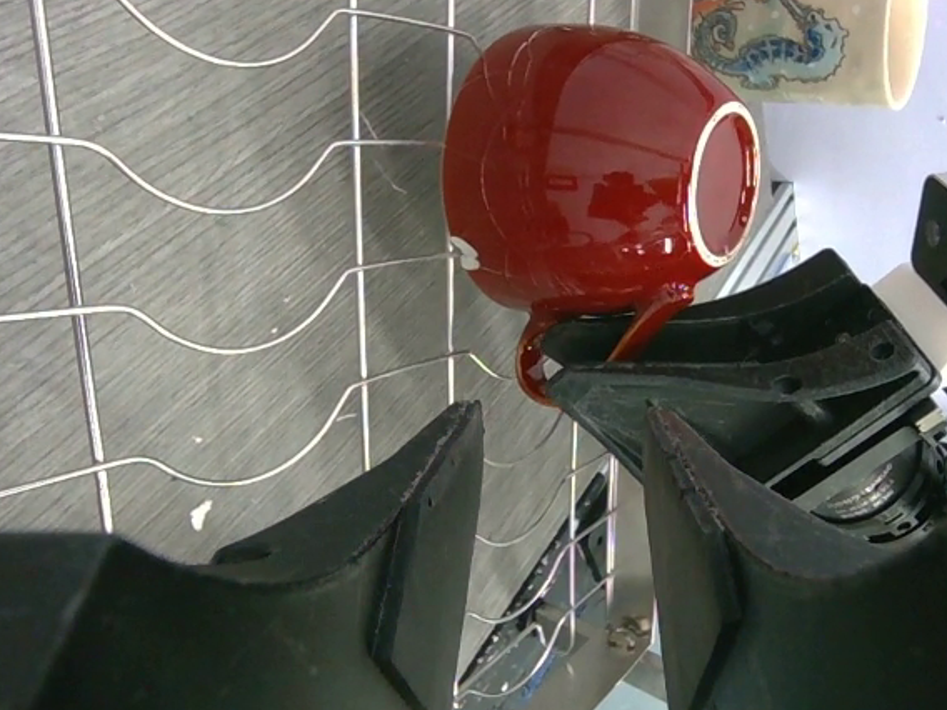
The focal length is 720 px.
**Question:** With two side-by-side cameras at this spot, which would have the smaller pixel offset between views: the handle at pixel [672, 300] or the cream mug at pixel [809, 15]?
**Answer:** the cream mug

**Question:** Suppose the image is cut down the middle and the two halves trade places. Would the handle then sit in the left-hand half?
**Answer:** yes

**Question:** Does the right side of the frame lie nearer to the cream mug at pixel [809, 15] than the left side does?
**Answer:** yes

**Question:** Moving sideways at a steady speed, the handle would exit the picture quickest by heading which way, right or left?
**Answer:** right

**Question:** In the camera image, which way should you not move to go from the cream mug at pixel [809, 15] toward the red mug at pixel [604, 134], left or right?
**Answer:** right

